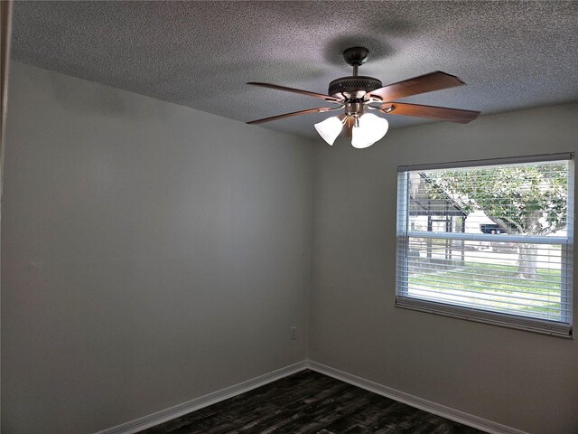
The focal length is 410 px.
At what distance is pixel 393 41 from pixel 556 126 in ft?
5.37

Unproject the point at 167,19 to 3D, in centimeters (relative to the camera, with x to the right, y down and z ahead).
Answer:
(-52, -85, 178)

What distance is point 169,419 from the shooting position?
119 inches

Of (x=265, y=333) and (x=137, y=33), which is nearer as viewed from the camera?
(x=137, y=33)

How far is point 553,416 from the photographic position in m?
2.81

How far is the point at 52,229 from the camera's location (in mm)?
2492

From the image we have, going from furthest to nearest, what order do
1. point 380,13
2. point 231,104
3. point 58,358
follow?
point 231,104 → point 58,358 → point 380,13

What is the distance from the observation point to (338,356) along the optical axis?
3.97 m

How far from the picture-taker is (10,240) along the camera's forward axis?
2.33 m

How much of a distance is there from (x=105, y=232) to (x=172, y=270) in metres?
0.59

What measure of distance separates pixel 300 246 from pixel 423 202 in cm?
126

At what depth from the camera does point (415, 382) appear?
11.3 ft

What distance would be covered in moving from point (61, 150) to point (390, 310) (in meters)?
2.80

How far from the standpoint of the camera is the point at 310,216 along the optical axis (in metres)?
4.21

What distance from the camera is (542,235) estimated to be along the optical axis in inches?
114

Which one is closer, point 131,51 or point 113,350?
point 131,51

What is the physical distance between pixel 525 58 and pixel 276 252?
8.19ft

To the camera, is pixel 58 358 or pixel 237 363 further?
pixel 237 363

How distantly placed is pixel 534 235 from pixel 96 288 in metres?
3.02

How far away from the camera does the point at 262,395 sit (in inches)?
137

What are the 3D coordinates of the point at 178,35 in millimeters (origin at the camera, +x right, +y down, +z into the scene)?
(-516, -845, 1929)

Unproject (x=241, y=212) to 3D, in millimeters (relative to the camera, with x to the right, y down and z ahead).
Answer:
(-409, -43, 3564)

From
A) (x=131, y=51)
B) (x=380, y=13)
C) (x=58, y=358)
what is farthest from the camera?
(x=58, y=358)
